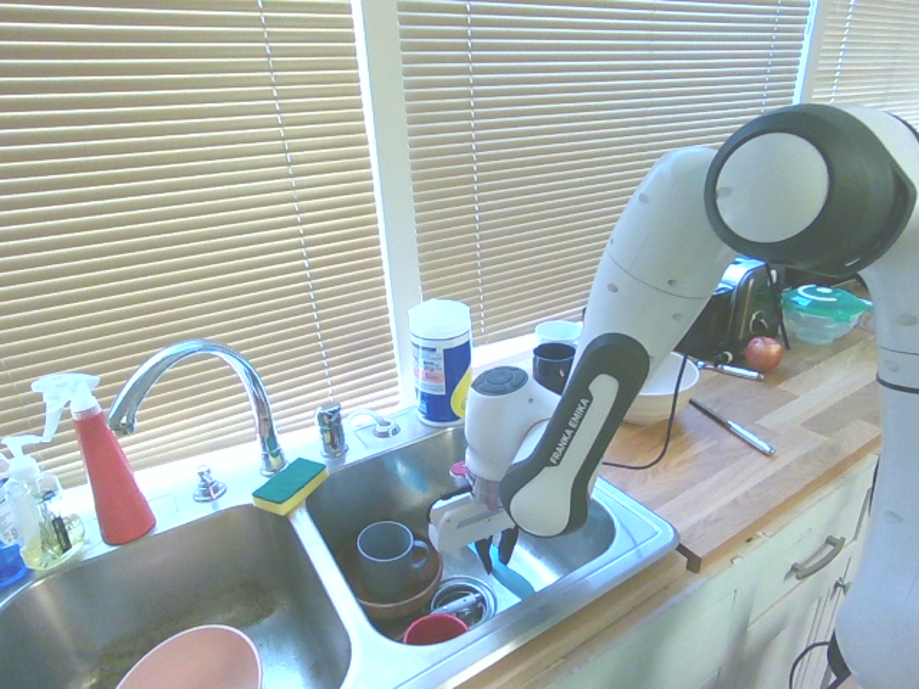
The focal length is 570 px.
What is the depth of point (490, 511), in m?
0.769
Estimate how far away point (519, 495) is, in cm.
58.5
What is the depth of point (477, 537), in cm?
77.7
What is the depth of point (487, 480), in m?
0.715
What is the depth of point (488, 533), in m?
0.785
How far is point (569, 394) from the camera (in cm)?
52.8
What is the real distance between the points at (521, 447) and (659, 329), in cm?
21.9
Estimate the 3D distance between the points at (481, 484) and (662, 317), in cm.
33.8
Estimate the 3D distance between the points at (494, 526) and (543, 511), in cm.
22.5
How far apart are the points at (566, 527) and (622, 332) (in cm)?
21.7
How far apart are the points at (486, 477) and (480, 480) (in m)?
0.012
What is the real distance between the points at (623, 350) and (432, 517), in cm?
36.9
